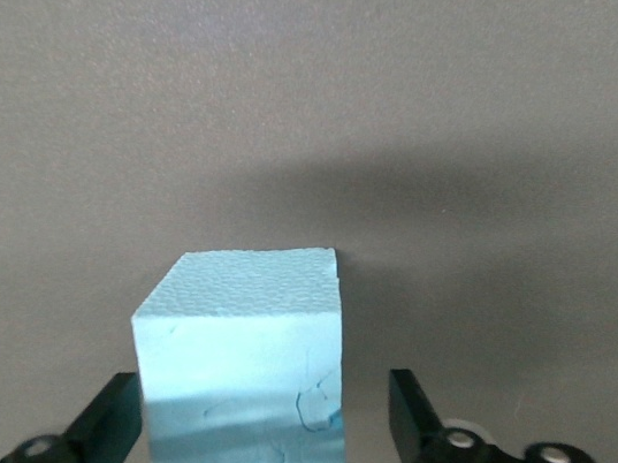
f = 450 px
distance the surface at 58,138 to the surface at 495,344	18.7 cm
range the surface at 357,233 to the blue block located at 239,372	7.4 cm
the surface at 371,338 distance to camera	18.0 cm
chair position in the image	Chair not found
